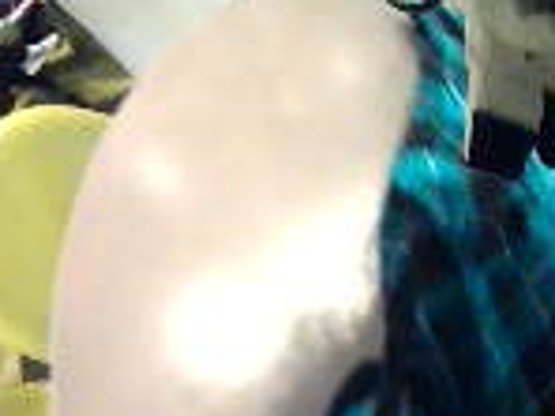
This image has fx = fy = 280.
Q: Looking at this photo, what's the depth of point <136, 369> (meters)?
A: It's 0.159 meters away.
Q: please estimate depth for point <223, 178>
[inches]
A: About 8.5 inches from the camera.
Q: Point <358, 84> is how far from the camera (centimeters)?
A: About 23.6 centimeters.
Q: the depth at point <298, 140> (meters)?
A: Approximately 0.219 meters.
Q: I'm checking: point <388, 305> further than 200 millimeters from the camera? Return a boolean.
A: False
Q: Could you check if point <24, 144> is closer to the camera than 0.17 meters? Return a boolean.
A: False
